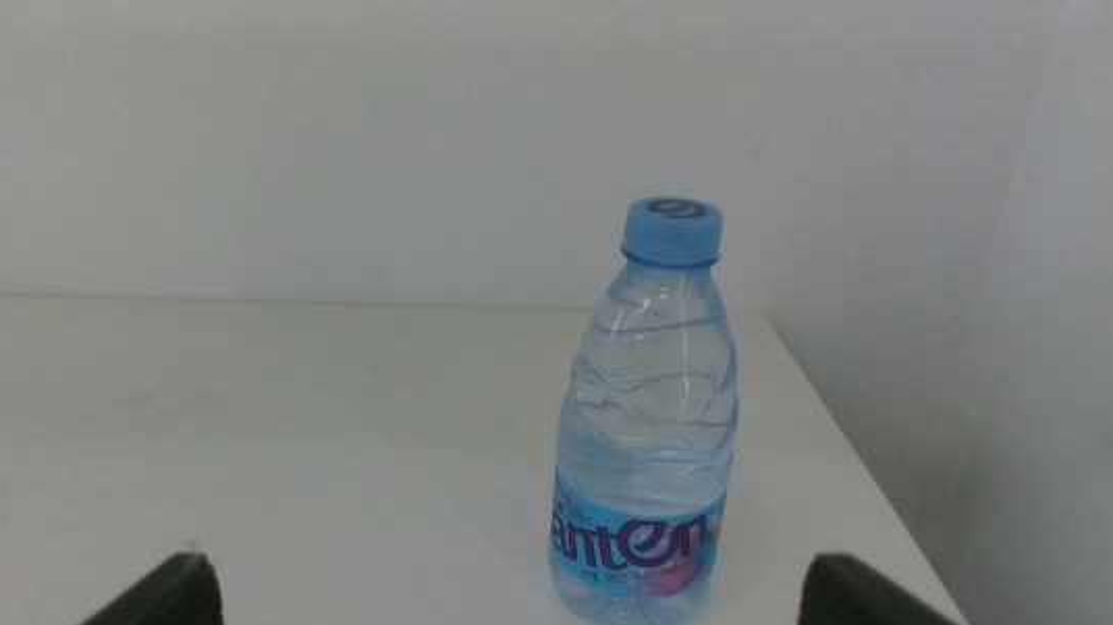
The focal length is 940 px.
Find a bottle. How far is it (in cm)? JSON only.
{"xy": [648, 424], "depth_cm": 33.0}
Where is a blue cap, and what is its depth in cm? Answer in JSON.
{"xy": [675, 225], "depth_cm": 30.5}
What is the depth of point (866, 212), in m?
0.632
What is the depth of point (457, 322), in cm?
63.8
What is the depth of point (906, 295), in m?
0.662
